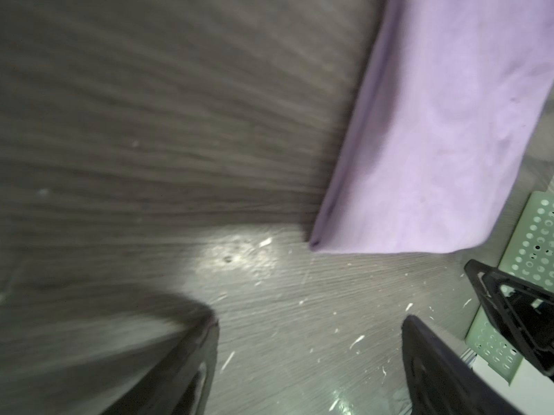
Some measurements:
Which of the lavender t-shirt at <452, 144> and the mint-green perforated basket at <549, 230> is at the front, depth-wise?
The lavender t-shirt
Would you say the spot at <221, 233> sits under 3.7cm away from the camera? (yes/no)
No
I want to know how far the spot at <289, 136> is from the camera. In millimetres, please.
Roughly 89mm
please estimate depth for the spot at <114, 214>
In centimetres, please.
Roughly 7.2cm
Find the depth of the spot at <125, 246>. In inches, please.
Roughly 3.0in
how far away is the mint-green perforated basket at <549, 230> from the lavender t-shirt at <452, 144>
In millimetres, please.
Roughly 431mm
